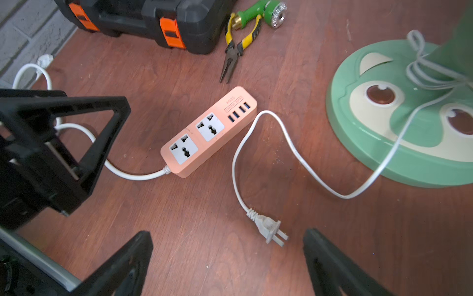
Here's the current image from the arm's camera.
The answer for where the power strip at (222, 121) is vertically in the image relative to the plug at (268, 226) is up.
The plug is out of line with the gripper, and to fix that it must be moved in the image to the left.
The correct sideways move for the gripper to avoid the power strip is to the right.
